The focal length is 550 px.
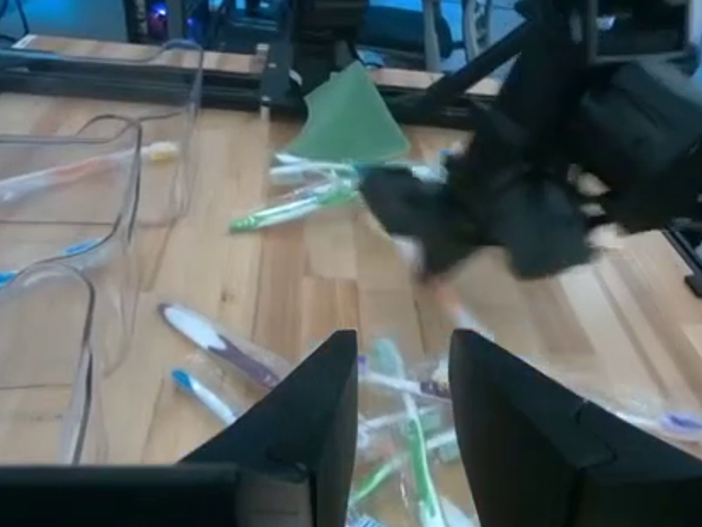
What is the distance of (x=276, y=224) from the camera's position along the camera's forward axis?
1.623ft

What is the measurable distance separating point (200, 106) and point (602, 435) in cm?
66.1

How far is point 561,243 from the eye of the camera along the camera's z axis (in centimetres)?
32.4

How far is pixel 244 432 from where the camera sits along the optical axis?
0.065 metres

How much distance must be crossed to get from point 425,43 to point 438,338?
6.875 feet

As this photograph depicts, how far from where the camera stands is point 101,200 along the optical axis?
49.0 cm

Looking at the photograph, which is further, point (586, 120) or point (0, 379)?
point (0, 379)

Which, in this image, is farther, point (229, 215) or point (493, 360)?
point (229, 215)

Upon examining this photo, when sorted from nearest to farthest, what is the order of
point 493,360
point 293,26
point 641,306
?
point 493,360, point 641,306, point 293,26

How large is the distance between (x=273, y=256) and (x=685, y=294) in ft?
1.190

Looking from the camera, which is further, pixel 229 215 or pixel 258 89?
pixel 258 89

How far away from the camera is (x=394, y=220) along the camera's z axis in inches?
13.30

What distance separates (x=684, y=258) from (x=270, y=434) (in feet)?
1.857

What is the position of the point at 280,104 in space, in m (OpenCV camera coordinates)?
(-0.083, -0.186, 0.647)

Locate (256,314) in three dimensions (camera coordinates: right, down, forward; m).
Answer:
(-0.069, 0.037, 0.406)

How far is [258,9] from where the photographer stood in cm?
267.0

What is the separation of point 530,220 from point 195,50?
60.8 cm

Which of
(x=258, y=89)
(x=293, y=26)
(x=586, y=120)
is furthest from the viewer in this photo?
(x=258, y=89)

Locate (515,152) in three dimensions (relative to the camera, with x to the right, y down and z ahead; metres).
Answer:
(0.098, -0.066, 0.325)

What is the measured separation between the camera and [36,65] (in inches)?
25.71

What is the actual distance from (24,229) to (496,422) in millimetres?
472

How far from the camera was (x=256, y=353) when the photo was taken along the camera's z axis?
37.1cm

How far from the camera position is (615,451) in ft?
0.199
